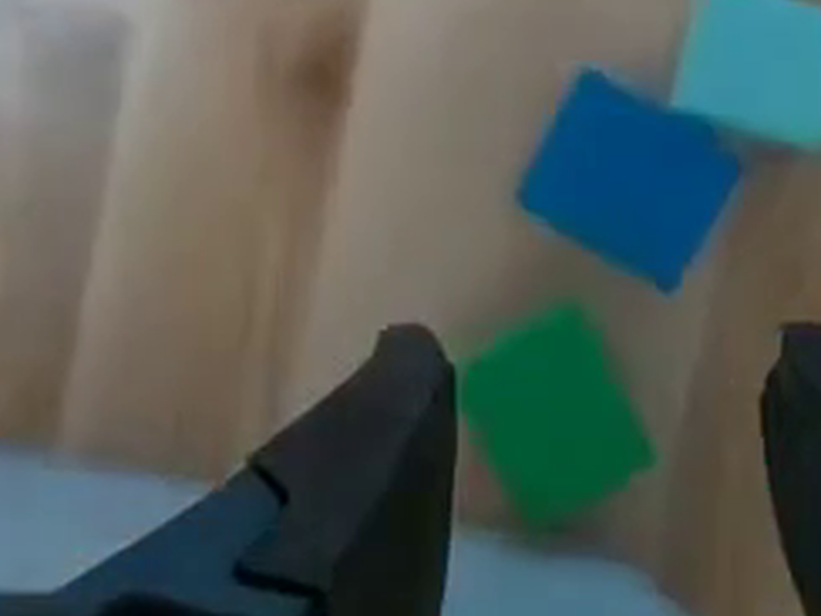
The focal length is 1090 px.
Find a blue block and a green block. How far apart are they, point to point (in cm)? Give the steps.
Blue block: pixel (627, 176), depth ≈ 21.6 cm
Green block: pixel (553, 422), depth ≈ 21.9 cm
Offset in the image plane ≈ 5.1 cm
Depth offset = 21.9 - 21.6 = 0.3 cm
Straight-line distance = √(offset in the image plane² + depth offset²) = √(5.1² + 0.3²) = 5.1 cm
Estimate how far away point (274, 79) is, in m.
0.216
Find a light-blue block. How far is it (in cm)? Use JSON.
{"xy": [772, 65], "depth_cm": 22.2}
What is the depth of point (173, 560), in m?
0.062
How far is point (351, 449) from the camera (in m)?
0.077
